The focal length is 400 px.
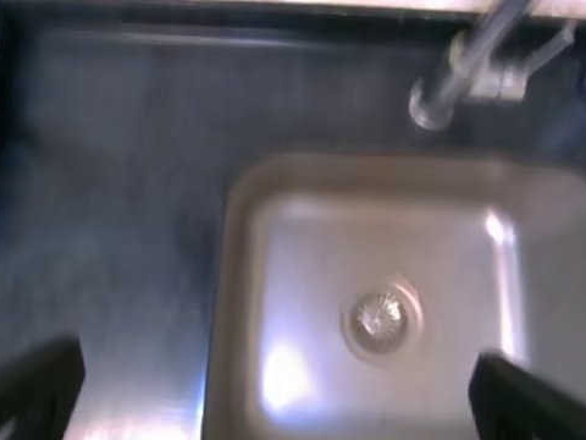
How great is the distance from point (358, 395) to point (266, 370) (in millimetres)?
90

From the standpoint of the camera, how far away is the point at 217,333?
38.8 cm

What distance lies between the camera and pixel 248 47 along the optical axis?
0.443m

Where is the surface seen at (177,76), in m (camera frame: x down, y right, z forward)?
(-0.157, -0.127, 0.434)

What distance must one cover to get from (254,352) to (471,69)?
1.063ft

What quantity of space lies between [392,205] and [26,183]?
388 mm

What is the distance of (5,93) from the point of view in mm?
424

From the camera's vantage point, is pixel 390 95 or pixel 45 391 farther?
pixel 390 95

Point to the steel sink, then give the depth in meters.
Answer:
(438, 245), 0.420 meters

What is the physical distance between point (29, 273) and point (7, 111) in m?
0.180

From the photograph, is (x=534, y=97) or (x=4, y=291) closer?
(x=4, y=291)

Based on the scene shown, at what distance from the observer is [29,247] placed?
39.5 cm

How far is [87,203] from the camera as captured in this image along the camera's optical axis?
405mm

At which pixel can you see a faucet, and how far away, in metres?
(462, 73), 0.352 metres

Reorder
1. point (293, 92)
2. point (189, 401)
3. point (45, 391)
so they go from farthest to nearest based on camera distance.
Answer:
point (293, 92), point (189, 401), point (45, 391)

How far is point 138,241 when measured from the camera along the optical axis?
39.8cm

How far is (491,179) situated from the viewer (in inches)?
17.82

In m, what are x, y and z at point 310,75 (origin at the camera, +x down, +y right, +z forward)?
(-0.158, 0.019, 0.440)

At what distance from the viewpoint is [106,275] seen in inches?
15.39
